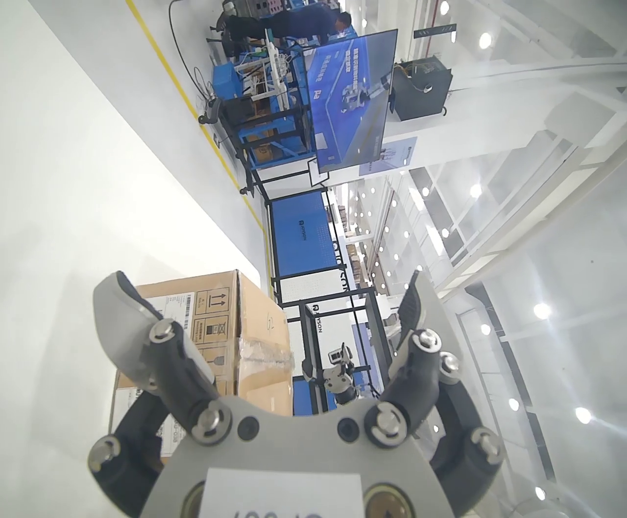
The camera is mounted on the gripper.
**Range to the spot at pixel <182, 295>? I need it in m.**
0.32

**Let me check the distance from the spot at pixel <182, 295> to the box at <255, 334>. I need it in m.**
0.12

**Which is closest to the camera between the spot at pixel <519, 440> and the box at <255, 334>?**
box at <255, 334>

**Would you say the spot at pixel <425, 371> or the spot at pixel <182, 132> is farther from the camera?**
spot at pixel <182, 132>

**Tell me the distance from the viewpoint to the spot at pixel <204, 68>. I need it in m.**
2.45

